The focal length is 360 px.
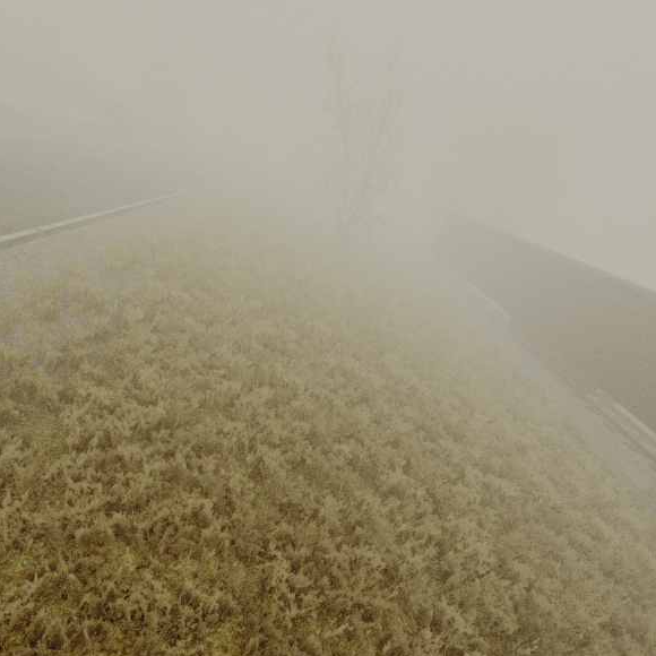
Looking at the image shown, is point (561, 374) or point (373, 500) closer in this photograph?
point (373, 500)

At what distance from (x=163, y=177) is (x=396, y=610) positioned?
80.7 feet

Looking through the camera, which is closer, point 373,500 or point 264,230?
point 373,500

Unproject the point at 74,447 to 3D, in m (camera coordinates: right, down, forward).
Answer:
(-3.81, 1.78, 5.38)

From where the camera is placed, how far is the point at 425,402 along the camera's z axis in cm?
1015

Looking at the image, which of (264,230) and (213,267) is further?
(264,230)

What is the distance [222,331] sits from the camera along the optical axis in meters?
9.96

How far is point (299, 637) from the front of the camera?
4581 millimetres

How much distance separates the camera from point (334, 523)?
19.7 feet

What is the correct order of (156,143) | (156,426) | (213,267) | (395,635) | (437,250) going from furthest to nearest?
(156,143), (437,250), (213,267), (156,426), (395,635)

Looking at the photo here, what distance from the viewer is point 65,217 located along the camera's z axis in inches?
456

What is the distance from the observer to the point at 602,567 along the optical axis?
761 cm

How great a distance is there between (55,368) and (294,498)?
16.1 feet

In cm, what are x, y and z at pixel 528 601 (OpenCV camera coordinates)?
(327, 445, 600)

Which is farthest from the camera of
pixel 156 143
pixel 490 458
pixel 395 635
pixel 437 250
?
pixel 156 143

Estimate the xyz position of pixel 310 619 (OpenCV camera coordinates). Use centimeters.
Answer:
(-23, 371, 465)

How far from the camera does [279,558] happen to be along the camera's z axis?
484cm

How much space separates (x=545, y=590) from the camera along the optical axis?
248 inches
